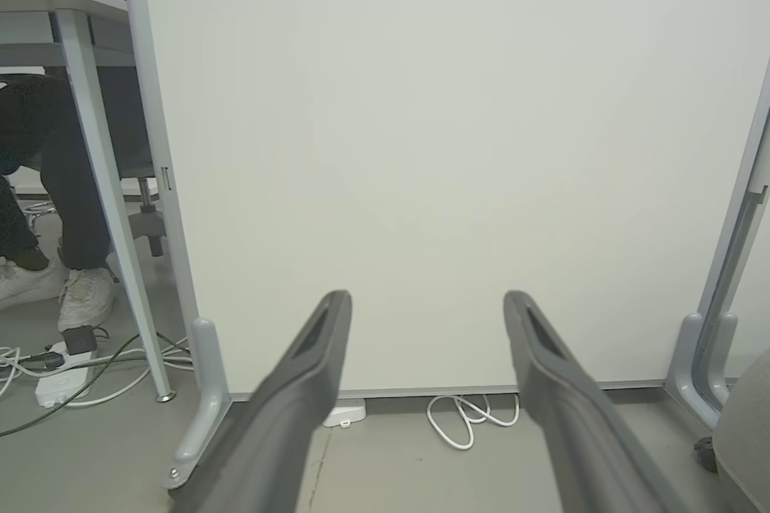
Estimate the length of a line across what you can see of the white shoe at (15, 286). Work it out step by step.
True span ≈ 14.6 cm
Endpoints: (9, 260), (20, 303)
Apparent span = √((20 - 9)² + (303 - 260)²) = 44 px
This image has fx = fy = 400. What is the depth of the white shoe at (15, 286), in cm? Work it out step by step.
Depth = focal length × true span / apparent span = 400 × 14.6 / 44 = 132.7 cm
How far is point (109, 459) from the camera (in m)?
0.717
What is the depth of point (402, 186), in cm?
66.6
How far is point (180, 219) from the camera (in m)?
0.655
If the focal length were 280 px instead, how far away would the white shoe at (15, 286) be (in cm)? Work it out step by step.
Depth = focal length × true span / apparent span = 280 × 14.6 / 44 = 92.9 cm
